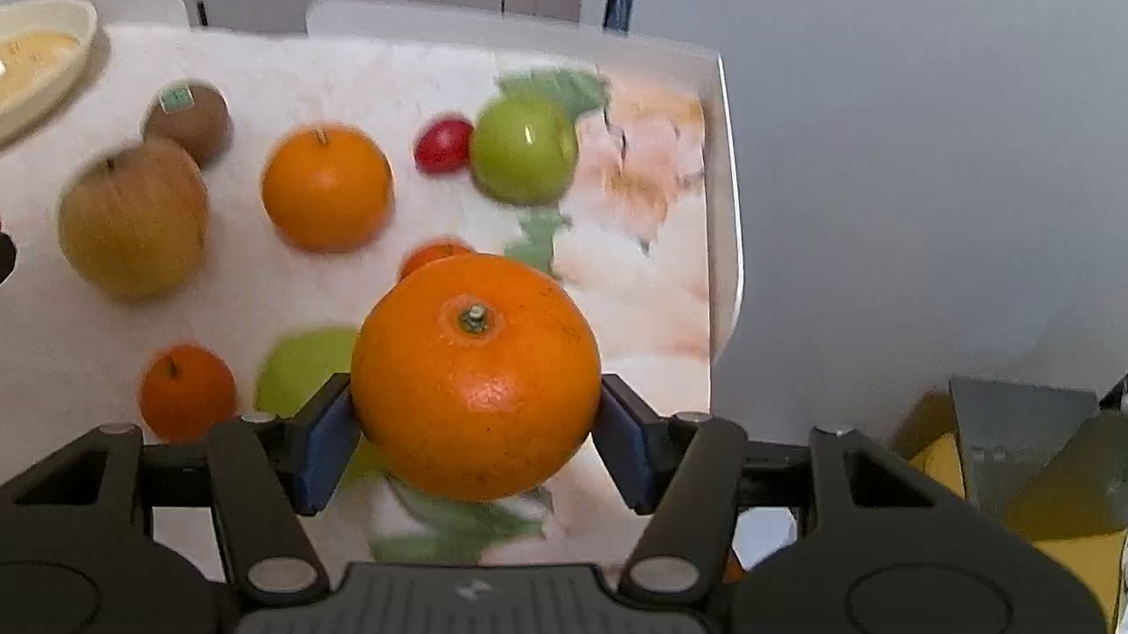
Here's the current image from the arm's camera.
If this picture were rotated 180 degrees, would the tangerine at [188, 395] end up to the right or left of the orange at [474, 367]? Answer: right
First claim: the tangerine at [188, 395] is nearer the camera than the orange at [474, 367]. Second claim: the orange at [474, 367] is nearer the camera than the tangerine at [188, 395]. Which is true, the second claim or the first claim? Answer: the second claim
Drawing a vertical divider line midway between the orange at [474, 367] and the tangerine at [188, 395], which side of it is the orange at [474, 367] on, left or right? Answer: right
